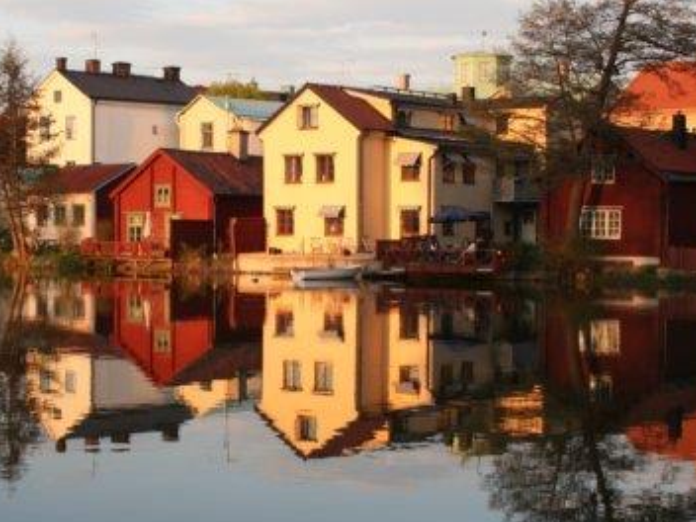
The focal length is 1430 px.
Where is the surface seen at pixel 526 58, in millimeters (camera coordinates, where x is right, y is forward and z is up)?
(6737, 54195, 7636)

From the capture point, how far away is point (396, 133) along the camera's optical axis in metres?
62.8

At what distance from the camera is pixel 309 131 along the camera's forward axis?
63.6m

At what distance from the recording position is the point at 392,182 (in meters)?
63.2

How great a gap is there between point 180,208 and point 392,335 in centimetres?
3426

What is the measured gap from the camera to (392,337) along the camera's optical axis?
111 feet

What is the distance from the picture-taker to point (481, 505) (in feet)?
51.1

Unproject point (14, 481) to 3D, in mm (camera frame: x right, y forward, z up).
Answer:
(-3846, 16452, -2545)

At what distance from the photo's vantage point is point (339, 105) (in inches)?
2477

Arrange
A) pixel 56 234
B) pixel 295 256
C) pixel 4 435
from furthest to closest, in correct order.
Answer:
pixel 56 234 > pixel 295 256 > pixel 4 435

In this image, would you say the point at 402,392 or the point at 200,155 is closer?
the point at 402,392

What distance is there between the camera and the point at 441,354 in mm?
29843

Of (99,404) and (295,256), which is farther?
(295,256)

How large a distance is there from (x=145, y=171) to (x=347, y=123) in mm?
11670

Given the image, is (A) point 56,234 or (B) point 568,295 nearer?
(B) point 568,295

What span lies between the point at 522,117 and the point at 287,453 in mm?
39290

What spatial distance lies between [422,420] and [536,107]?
35513mm

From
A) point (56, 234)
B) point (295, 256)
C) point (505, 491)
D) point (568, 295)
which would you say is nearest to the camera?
point (505, 491)

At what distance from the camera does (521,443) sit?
62.9ft

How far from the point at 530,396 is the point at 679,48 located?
3254 cm

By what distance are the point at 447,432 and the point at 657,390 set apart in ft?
18.6

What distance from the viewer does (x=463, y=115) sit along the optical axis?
66977 mm

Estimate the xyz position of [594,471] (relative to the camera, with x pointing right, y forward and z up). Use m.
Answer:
(2.96, 17.35, -2.54)
